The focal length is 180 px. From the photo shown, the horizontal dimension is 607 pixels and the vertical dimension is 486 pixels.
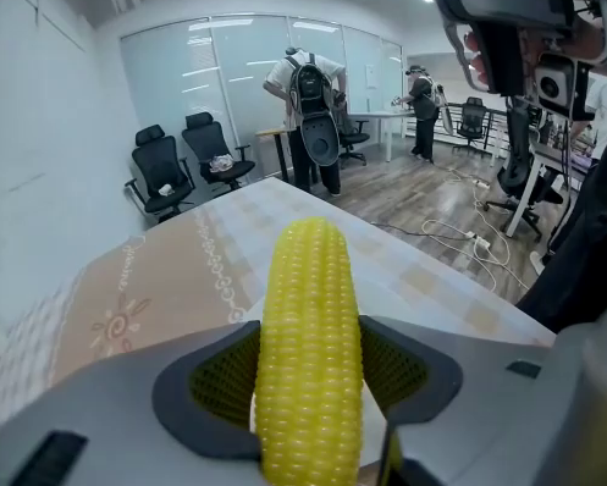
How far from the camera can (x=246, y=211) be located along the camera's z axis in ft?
1.12

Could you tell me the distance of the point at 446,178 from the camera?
2021 millimetres

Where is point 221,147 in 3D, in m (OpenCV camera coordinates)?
(-0.989, -1.150, 1.960)

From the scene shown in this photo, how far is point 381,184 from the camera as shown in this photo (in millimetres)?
2057

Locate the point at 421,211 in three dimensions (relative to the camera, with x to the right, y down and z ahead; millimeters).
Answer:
(1105, -282, 1539)

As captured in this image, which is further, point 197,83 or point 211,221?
point 197,83

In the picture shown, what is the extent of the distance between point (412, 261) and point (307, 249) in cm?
15.4

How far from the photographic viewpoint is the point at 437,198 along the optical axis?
5.515 ft

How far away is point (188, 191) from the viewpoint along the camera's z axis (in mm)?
1653

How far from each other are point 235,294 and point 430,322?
0.643 feet

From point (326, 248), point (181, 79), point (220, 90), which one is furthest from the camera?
point (220, 90)

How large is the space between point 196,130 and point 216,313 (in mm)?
2318

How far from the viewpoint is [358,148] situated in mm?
3354

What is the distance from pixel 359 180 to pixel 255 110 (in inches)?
65.50

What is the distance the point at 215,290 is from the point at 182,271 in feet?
0.25

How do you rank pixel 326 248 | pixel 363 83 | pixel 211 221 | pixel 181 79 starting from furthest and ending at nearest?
1. pixel 363 83
2. pixel 181 79
3. pixel 211 221
4. pixel 326 248

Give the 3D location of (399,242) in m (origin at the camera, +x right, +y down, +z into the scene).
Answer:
(0.122, 0.000, 0.218)

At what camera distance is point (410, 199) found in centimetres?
172.0

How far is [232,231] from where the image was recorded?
295mm

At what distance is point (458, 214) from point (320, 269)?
78.31 inches

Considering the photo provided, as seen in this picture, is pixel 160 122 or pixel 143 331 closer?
pixel 143 331

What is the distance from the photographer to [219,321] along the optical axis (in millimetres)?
172
